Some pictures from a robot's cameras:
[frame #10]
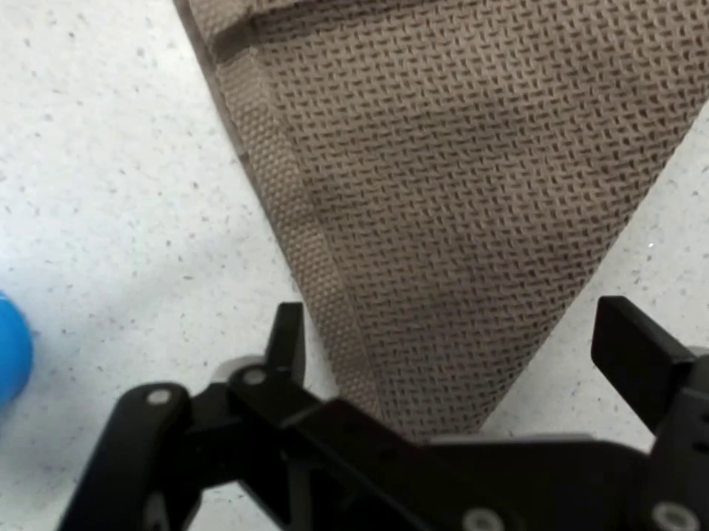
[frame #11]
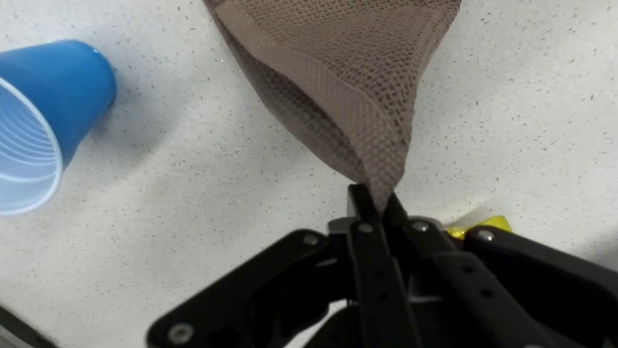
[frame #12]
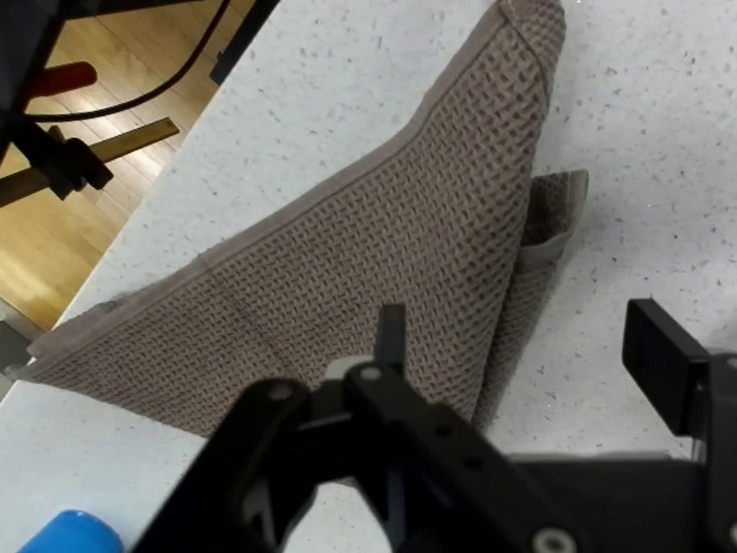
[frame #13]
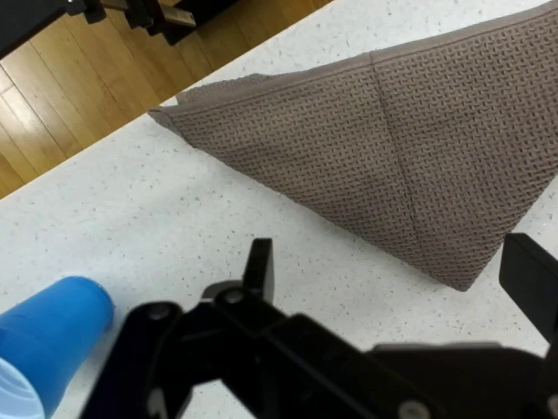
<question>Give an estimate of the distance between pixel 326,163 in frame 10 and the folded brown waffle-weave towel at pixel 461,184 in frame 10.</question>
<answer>5.1 centimeters</answer>
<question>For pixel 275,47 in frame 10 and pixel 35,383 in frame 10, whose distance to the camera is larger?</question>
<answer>pixel 35,383 in frame 10</answer>
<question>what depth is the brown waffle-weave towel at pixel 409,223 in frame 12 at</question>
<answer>22.3 centimeters</answer>
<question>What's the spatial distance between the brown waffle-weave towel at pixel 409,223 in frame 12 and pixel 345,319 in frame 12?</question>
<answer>5.9 centimeters</answer>
